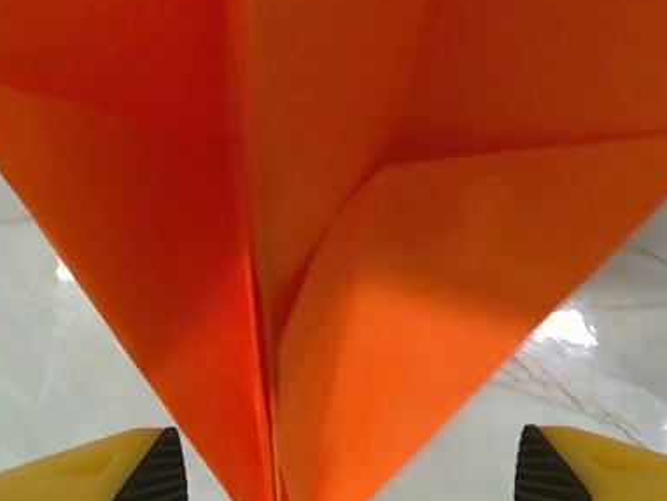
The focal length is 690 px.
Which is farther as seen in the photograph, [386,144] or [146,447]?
[386,144]

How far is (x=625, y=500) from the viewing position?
0.070 m

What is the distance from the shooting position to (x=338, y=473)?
0.136 meters

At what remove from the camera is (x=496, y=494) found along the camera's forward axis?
14.3cm

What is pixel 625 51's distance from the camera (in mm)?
106

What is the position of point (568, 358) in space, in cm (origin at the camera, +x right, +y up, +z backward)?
(4.4, -2.0, -13.0)

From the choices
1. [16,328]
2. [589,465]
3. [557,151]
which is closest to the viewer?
[589,465]

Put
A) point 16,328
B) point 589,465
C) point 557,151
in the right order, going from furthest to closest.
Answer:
point 16,328 > point 557,151 > point 589,465

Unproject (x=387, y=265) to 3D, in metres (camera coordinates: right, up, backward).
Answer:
(0.009, -0.002, -0.120)

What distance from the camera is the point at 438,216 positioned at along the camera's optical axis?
116 mm

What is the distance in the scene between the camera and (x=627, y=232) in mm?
116

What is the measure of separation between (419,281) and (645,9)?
0.057m

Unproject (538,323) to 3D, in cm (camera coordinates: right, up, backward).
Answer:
(3.6, -1.3, -12.2)

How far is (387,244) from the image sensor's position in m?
0.119

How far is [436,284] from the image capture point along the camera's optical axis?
121 millimetres

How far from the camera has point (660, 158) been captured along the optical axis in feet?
0.366

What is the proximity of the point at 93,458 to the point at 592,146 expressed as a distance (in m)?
0.087

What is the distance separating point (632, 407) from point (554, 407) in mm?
14

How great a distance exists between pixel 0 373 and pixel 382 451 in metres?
0.084

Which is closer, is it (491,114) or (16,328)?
(491,114)

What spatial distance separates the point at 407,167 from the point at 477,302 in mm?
27

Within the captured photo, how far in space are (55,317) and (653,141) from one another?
0.392 ft
